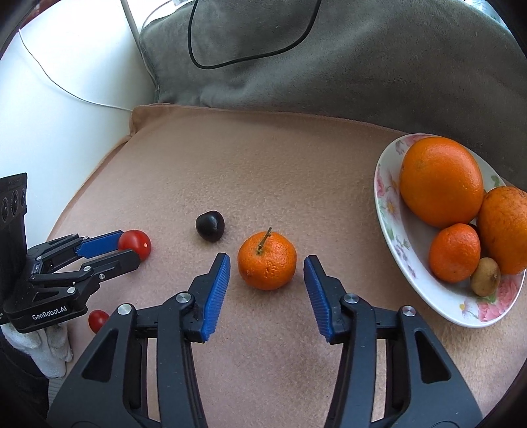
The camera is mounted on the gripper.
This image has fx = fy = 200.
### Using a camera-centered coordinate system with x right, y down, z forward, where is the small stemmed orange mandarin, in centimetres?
(0.2, 3.0, 11.0)

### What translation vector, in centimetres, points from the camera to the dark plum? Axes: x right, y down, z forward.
(-4.1, 1.4, 15.1)

